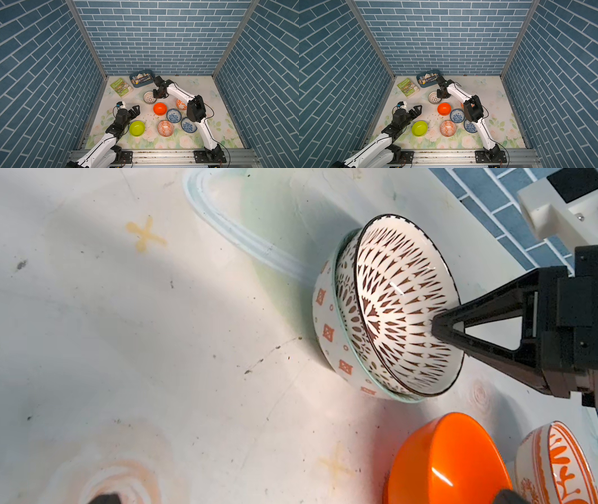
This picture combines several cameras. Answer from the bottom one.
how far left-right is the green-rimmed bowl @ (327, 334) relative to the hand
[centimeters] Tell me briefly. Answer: The TCP must translate sideways to align with the green-rimmed bowl @ (327, 334), by 1.5 cm right.
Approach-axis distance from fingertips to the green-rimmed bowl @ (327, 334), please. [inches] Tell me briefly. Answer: The gripper's remaining advance to be level with the green-rimmed bowl @ (327, 334) is 5.4 in.
